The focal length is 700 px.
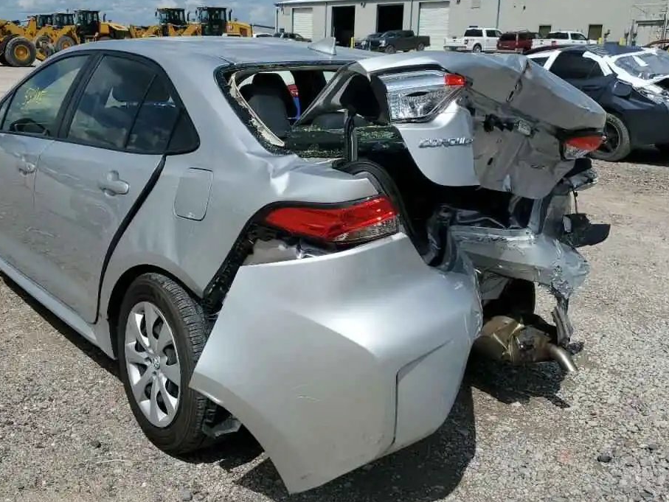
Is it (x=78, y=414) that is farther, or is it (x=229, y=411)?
(x=78, y=414)

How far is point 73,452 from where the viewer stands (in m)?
2.93

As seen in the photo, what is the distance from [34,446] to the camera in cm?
296

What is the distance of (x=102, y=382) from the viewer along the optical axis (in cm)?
348

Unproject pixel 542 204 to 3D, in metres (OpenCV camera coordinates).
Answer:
(0.92, -0.21, 3.18)

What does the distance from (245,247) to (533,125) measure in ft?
4.13

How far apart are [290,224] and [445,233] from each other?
792mm

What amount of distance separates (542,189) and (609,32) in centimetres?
4917

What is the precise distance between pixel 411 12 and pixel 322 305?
6003cm

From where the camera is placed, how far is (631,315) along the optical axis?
4.69 metres

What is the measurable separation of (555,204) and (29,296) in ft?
10.7

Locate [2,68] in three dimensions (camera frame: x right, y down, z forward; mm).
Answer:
(-13321, -7312, 27295)

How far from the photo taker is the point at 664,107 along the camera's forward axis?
9555mm

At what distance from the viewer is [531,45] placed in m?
40.5

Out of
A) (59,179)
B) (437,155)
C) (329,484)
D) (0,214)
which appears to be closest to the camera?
(437,155)

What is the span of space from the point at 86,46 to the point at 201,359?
2140 mm

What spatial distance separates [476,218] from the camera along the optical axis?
3.06 meters

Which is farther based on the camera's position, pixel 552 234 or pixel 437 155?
pixel 552 234

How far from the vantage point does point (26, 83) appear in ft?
13.3

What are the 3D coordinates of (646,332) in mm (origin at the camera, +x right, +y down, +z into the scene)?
(1891, 490, 4434)

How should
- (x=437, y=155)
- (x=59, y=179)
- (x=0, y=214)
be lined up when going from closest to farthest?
(x=437, y=155) < (x=59, y=179) < (x=0, y=214)

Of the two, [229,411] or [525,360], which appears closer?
[229,411]

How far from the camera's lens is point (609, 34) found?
154 feet
